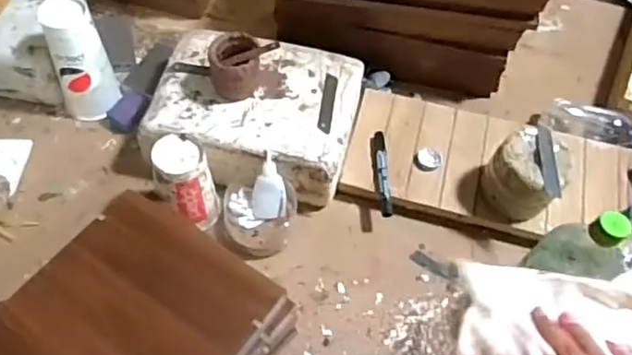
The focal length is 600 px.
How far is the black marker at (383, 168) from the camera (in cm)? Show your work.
Edge pixels: (377, 131), (386, 217)
Real size parallel to the image plane ≈ 11.4 cm
Size in pixels = √((386 - 377)² + (217 - 131)²) = 86 px
Depth = focal length × real size / size in pixels = 600 × 11.4 / 86 = 79.5 cm
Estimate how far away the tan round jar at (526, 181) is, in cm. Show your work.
Edge pixels: (558, 141), (501, 216)
Real size parallel to the image plane ≈ 11.8 cm
Size in pixels = √((558 - 501)² + (216 - 141)²) = 94 px
Depth = focal length × real size / size in pixels = 600 × 11.8 / 94 = 75.3 cm
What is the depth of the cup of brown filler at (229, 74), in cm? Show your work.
Edge pixels: (233, 32), (233, 102)
Real size parallel to the image plane ≈ 8.9 cm
Size in pixels = 102 - 32 = 70 px
Depth = focal length × real size / size in pixels = 600 × 8.9 / 70 = 76.3 cm
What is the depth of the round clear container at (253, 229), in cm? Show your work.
Edge pixels: (250, 187), (250, 257)
Real size parallel to the image plane ≈ 9.0 cm
Size in pixels = 257 - 187 = 70 px
Depth = focal length × real size / size in pixels = 600 × 9.0 / 70 = 77.1 cm
